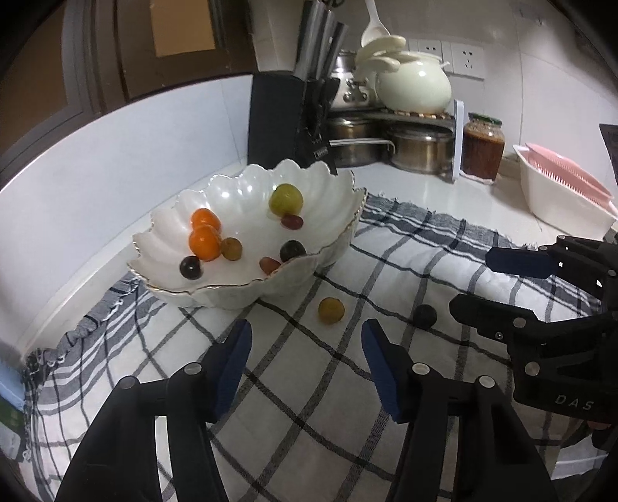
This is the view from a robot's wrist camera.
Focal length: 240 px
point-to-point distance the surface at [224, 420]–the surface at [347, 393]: 9.6 centimeters
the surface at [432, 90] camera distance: 29.8 centimeters
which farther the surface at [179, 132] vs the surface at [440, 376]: the surface at [179, 132]
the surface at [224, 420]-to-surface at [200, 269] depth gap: 11.7 centimeters
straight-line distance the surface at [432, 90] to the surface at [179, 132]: 45.4 centimeters
